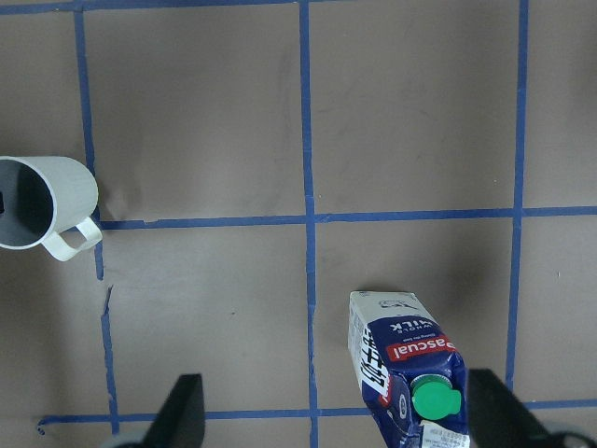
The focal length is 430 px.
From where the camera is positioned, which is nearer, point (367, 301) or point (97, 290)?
point (367, 301)

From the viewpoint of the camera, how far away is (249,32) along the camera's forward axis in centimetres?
46.6

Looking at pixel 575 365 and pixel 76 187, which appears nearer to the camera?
pixel 76 187

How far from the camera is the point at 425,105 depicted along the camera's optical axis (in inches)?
18.81

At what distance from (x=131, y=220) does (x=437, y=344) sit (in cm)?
35.1

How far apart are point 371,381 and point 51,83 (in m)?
0.455

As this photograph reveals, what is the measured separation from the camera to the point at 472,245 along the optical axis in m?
0.501

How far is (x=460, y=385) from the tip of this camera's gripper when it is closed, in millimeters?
212

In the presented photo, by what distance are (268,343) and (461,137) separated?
325mm

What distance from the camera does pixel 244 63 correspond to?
47.1cm

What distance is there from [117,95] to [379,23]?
29.5 centimetres

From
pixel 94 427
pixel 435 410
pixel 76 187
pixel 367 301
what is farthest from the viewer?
pixel 94 427

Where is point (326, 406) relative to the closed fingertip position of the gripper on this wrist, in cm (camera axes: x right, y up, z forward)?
(1.9, -16.5, 36.9)

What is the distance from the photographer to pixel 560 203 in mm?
494

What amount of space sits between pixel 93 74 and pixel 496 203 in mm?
471

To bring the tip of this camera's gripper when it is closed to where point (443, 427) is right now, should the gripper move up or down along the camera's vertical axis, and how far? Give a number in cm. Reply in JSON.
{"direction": "down", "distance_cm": 9.4}

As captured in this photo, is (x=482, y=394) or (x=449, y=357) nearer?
(x=482, y=394)

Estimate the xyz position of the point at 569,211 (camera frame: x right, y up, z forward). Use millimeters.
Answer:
(308, 14, 495)

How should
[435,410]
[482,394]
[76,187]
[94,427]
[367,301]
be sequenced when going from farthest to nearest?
[94,427] → [367,301] → [76,187] → [435,410] → [482,394]

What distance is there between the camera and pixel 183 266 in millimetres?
504

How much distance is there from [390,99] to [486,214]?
0.559 ft

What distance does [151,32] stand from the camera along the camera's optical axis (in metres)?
0.466

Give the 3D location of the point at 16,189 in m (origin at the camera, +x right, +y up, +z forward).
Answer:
(-0.279, 0.033, 0.424)

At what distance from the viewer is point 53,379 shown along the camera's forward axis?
0.523 m

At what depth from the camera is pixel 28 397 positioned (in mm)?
527

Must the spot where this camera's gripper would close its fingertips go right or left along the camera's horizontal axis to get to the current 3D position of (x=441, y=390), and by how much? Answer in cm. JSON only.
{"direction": "right", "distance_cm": 9.3}

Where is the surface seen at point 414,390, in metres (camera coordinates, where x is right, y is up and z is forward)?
(0.086, -0.125, 0.325)
